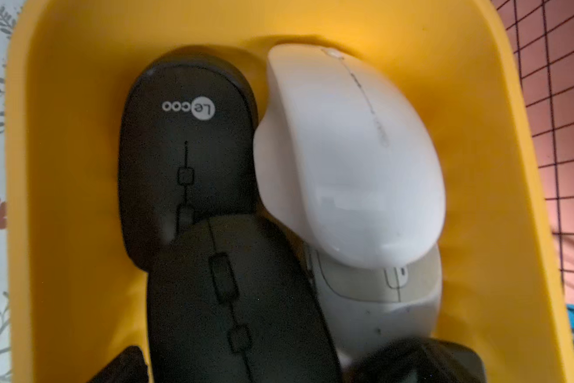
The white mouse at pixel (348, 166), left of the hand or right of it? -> That's right.
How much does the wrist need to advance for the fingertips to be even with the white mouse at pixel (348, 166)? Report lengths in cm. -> Around 2.8 cm to go.
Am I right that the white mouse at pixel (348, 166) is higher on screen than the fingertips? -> Yes.
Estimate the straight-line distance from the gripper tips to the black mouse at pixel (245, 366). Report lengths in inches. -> Around 0.6 in to the black mouse at pixel (245, 366).
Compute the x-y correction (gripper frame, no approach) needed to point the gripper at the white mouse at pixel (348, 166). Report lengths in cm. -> Aligning the claw with the white mouse at pixel (348, 166) in the gripper frame takes 2.3 cm right and 5.1 cm up.
